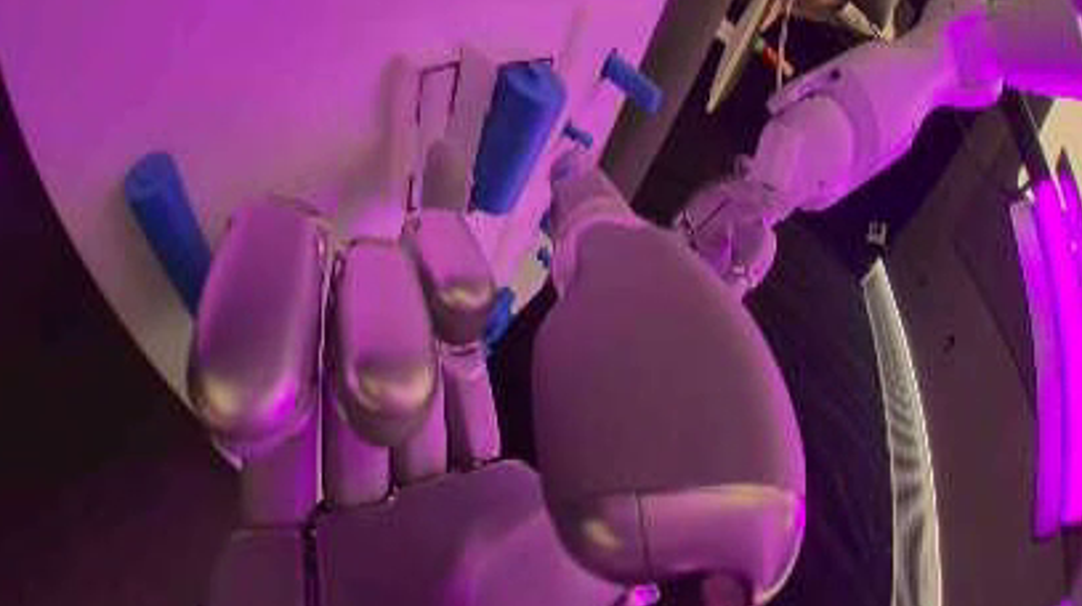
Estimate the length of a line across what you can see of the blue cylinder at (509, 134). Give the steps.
Real size ≈ 3.0 cm
Edges: (482, 127), (546, 145)
Size in pixels = sqrt((546 - 482)^2 + (145 - 127)^2) = 66 px
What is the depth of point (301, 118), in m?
0.10
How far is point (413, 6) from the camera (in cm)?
11.0
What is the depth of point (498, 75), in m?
0.14
